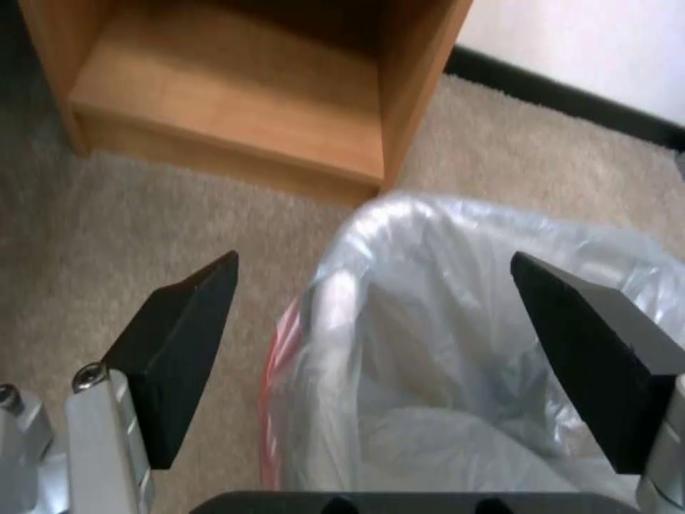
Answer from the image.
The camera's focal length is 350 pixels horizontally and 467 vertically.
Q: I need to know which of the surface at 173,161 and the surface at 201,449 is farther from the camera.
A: the surface at 173,161
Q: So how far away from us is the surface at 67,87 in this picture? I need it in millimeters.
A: 386 millimetres
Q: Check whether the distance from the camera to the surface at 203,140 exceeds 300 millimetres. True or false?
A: true
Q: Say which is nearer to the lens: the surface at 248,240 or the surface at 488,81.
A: the surface at 248,240
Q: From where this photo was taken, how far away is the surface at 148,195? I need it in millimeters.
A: 439 millimetres
